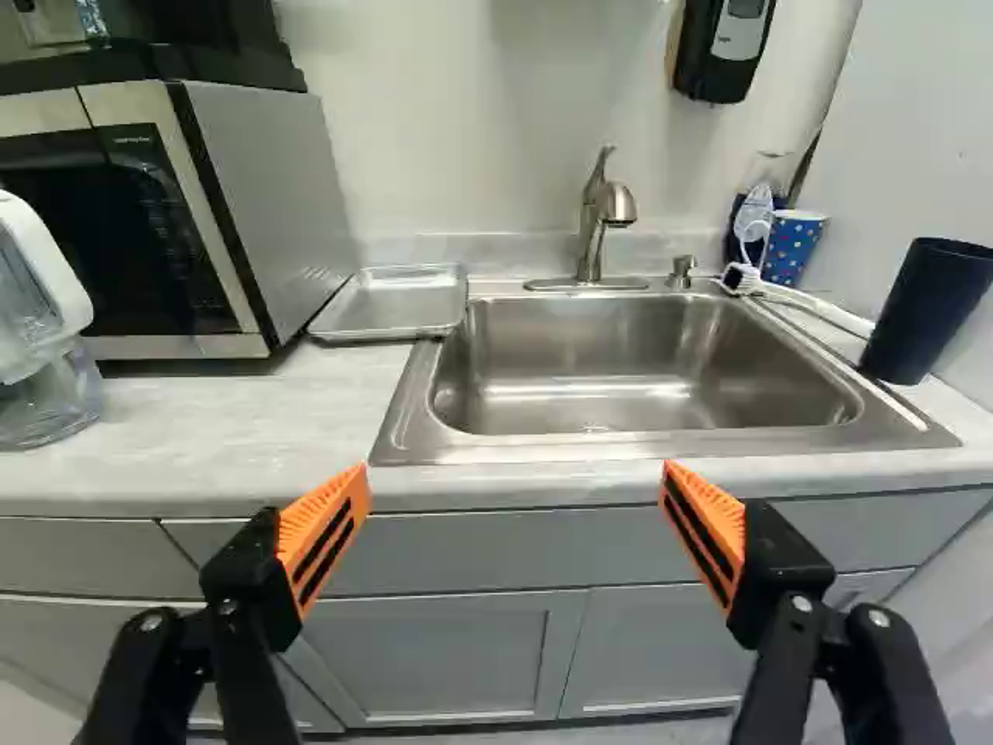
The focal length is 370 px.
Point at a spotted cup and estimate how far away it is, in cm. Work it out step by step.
Location: (793, 250)
Edge pixels: (768, 241), (811, 252)
Apparent span = √((811 - 768)² + (252 - 241)²) = 44 px
Real span ≈ 7.8 cm
Depth = focal length × real span / apparent span = 370 × 7.8 / 44 = 65.6 cm
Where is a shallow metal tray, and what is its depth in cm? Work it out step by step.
Location: (393, 303)
Edge pixels: (325, 306), (466, 299)
Apparent span = √((466 - 325)² + (306 - 299)²) = 141 px
Real span ≈ 23.9 cm
Depth = focal length × real span / apparent span = 370 × 23.9 / 141 = 62.7 cm
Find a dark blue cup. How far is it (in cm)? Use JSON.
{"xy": [927, 309], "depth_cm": 41.7}
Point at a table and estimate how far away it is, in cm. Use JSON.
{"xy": [217, 418], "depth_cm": 42.6}
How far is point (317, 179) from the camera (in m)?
0.615
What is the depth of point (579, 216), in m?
0.794
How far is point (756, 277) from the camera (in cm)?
69.2
